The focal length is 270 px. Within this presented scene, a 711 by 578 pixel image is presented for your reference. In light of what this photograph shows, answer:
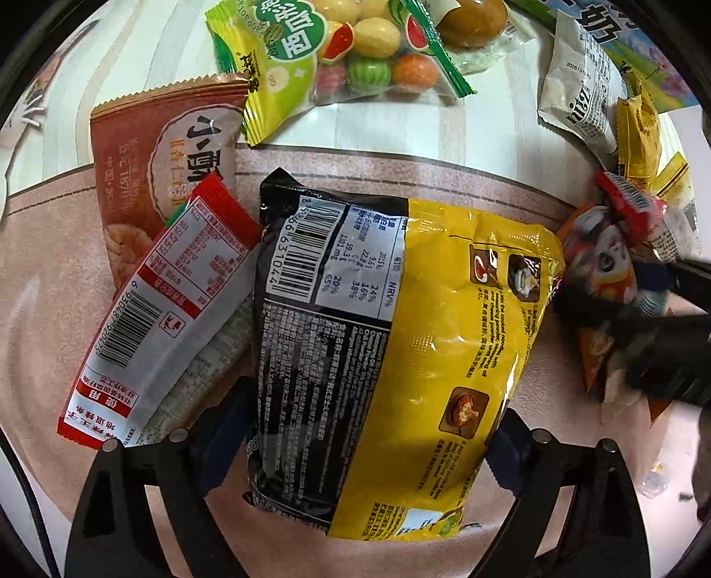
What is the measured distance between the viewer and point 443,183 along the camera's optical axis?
0.411 feet

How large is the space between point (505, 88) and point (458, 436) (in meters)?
0.20

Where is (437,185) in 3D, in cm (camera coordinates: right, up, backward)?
(4.0, 5.9, -12.5)

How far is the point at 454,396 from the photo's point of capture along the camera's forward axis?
0.07 meters

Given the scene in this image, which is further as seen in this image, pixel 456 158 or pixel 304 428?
pixel 456 158

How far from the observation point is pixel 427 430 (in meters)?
0.07

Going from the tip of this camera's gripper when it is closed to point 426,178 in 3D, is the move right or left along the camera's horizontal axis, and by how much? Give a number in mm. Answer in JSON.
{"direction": "right", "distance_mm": 34}

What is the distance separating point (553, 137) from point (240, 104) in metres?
0.20

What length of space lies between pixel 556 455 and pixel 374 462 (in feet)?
0.19

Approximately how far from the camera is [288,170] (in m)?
0.12

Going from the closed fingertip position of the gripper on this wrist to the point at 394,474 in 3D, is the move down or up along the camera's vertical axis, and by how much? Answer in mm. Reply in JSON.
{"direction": "down", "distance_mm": 22}

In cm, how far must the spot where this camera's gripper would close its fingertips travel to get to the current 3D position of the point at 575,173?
20.1

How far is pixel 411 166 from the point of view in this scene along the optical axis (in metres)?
0.12

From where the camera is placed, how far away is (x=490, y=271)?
0.262 ft

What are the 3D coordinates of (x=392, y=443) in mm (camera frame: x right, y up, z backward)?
(11, -45, -76)

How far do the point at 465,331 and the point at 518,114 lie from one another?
152mm

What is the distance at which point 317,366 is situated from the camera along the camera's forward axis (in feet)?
0.26

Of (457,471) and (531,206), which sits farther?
(531,206)

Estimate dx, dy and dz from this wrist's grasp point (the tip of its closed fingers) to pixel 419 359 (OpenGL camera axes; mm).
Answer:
(18, 18, 56)

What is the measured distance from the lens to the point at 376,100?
4.40 inches

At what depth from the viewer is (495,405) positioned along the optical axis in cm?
7.2

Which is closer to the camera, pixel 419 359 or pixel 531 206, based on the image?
pixel 419 359

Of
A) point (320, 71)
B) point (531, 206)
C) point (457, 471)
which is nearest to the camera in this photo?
point (457, 471)

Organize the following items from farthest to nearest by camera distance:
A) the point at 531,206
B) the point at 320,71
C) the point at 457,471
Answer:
the point at 531,206, the point at 320,71, the point at 457,471

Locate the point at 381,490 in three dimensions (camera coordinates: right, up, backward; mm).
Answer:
(8, -65, -77)

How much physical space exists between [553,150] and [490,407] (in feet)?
0.56

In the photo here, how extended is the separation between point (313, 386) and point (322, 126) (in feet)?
0.38
